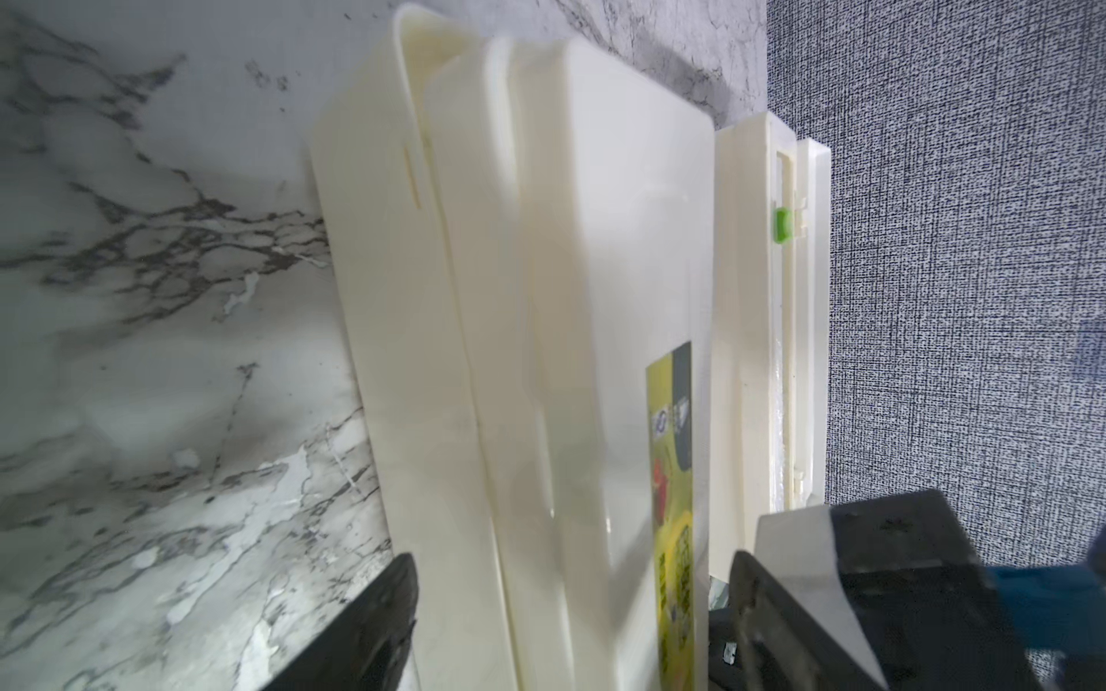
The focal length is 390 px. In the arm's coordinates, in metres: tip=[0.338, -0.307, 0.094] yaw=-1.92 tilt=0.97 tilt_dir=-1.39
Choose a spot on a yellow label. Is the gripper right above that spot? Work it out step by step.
Yellow label: at (670, 372)
Where the gripper would land: (564, 571)
Offset right in the picture ≈ 0.027 m
Offset up in the picture ≈ 0.045 m
Picture right, in the arm's axes = (cos(yaw), sin(yaw)) = (cos(-1.92), sin(-1.92)) = (-0.342, -0.940)
Picture up, in the arm's axes = (-sin(yaw), cos(yaw)) = (0.940, -0.342)
Move = offset right × picture right + offset up × picture up = 0.027 × (-0.342, -0.940) + 0.045 × (0.940, -0.342) = (0.033, -0.041) m
Target = tip + move = (0.338, -0.307) + (0.033, -0.041) = (0.371, -0.348) m
Distance to move = √(0.033² + (-0.041)²) = 0.053 m
Lined up (within 0.02 m)? 0.053 ≥ 0.02, so no
